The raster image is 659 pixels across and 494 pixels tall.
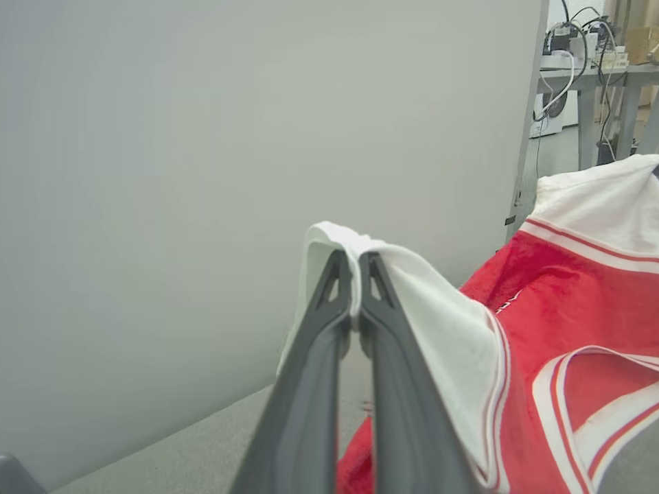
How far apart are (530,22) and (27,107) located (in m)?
0.776

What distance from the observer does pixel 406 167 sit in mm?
654

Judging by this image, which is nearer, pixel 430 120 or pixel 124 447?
pixel 124 447

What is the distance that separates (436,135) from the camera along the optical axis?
2.137 ft

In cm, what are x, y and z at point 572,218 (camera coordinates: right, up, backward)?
(23.6, 2.8, -31.1)

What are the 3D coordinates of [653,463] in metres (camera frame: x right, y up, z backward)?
(0.358, -0.241, -0.343)

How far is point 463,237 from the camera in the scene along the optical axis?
810 mm

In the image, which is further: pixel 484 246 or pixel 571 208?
pixel 484 246

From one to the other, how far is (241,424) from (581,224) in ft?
1.437

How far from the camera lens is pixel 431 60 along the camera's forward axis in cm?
57.7

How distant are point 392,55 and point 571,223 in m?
0.396

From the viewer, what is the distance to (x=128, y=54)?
1.043ft

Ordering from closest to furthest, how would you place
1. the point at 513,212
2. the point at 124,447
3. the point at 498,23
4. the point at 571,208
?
1. the point at 571,208
2. the point at 124,447
3. the point at 498,23
4. the point at 513,212

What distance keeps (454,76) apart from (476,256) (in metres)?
0.454

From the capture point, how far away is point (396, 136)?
0.618 metres

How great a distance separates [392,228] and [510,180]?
347 mm

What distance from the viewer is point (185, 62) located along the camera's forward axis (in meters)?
0.343

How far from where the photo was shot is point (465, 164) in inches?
28.02

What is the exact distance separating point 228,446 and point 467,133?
2.237ft

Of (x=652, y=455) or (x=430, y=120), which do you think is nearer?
(x=652, y=455)

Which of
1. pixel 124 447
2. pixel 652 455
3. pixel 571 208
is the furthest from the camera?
pixel 124 447

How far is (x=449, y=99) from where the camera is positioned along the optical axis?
24.68 inches

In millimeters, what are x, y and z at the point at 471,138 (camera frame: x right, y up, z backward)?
(301, 231, -690)
